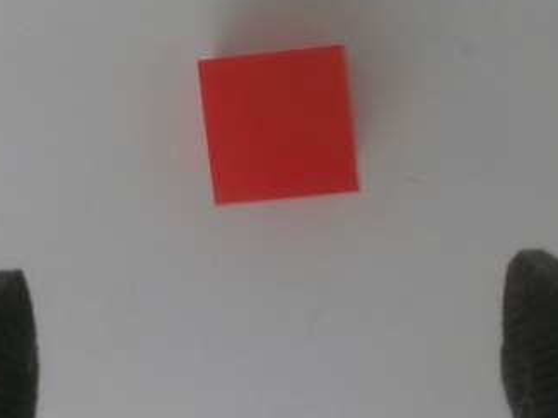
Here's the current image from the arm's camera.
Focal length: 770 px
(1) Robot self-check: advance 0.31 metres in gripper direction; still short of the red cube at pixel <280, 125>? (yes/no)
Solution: No.
